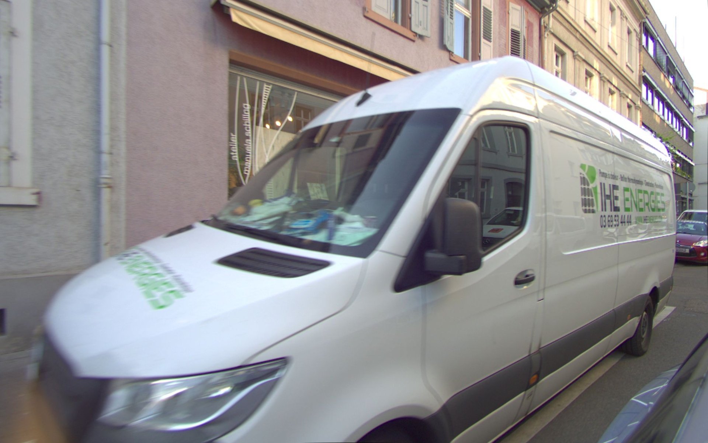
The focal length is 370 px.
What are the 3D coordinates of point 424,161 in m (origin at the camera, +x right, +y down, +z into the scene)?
(0.34, -0.24, 1.65)

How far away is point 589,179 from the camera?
8.80ft

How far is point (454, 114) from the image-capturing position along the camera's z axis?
1.82 m

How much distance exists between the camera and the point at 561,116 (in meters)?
2.49

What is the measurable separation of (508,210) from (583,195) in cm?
106

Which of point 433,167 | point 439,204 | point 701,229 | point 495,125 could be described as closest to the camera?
point 439,204

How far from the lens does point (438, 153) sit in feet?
5.45

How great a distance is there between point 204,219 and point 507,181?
6.52ft

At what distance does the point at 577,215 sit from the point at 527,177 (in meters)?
0.72

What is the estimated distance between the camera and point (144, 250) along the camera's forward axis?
1.81m

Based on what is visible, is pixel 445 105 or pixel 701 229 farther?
pixel 701 229

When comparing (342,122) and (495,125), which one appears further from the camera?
(342,122)

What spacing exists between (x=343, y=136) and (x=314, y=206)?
1.48 feet

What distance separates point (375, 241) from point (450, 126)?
4.70ft

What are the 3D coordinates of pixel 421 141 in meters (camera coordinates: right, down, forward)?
(0.34, -0.34, 1.72)

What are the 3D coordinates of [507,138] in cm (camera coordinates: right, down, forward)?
(100, -48, 231)

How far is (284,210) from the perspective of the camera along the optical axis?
6.51 ft

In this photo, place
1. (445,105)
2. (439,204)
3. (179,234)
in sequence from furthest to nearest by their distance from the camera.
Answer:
(179,234) → (445,105) → (439,204)

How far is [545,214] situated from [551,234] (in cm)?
20

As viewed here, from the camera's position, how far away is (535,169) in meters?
2.12

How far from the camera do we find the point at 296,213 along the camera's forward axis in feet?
7.22

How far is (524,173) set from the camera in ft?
7.28

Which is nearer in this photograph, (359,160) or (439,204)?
(439,204)
